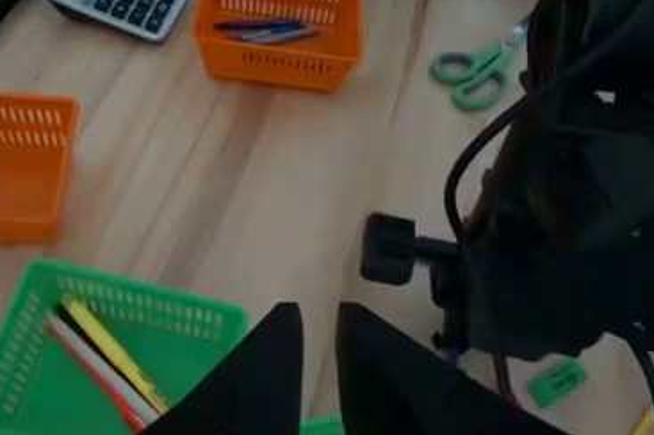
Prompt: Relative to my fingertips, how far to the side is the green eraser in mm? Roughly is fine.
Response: 216 mm right

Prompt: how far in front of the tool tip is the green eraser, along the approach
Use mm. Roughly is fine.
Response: 289 mm

